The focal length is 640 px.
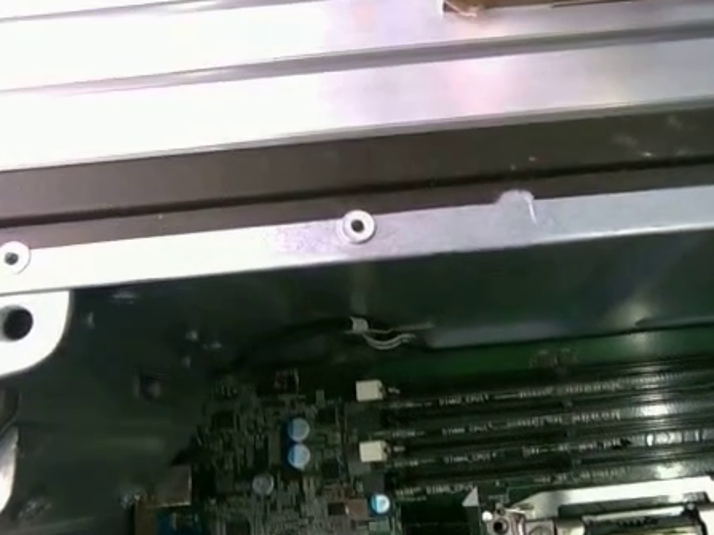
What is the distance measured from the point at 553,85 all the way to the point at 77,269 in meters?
0.247

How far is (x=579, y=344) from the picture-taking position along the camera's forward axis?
0.751 ft

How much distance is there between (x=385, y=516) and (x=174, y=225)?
0.160 meters

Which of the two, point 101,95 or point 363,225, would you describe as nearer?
point 363,225

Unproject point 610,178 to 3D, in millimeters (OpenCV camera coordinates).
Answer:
(37, -13, 89)

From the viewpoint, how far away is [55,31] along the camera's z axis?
0.311 meters

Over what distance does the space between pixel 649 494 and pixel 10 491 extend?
19.6cm

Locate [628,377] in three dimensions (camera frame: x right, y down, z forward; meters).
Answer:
(0.099, 0.040, 0.223)

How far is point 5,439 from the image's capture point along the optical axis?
0.101 m

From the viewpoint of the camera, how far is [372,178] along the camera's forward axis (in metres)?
0.092

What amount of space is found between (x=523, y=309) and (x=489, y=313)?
0.010 metres

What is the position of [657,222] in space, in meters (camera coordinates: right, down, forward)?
(0.043, -0.006, 0.088)

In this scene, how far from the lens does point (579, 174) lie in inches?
3.57

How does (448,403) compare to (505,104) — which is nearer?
(448,403)

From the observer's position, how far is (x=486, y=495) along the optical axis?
21.8 cm

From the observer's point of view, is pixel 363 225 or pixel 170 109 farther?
pixel 170 109

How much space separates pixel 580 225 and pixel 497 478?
0.503 ft

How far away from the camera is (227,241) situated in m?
0.091

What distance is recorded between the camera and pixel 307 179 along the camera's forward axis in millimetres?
92

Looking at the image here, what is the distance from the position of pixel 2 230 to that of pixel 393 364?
15.7cm

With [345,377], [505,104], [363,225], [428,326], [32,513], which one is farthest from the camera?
[505,104]

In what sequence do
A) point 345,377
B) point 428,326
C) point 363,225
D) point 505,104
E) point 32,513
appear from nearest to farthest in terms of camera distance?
point 363,225, point 32,513, point 428,326, point 345,377, point 505,104

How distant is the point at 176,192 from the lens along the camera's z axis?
93 millimetres
